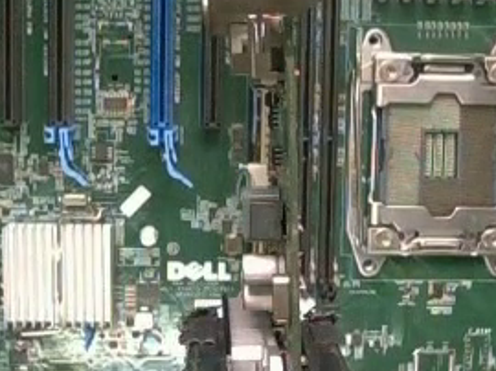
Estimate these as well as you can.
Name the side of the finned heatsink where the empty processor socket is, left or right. right
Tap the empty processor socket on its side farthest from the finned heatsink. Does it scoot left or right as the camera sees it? left
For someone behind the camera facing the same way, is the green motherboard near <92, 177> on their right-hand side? no
